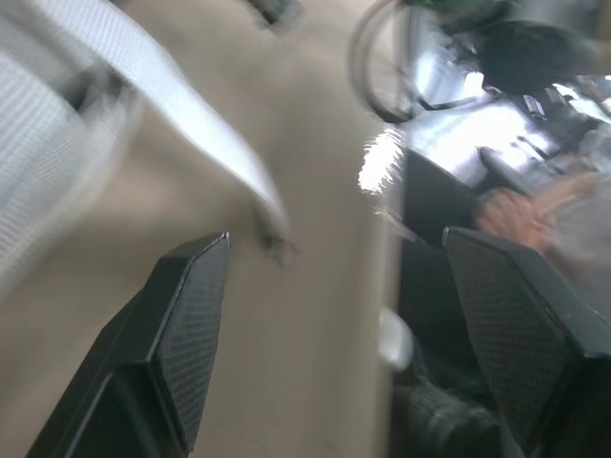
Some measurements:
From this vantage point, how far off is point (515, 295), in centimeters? Looks like 7.0 cm.
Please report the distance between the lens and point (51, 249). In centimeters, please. The depth is 9.8 cm.
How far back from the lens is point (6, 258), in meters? Roughly 0.085 m from the viewpoint.
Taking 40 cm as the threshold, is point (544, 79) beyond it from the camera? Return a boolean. false
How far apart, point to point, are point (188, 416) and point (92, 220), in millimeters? Best guess: 71 mm.
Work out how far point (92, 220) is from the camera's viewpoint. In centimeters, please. 11.1 cm from the camera.
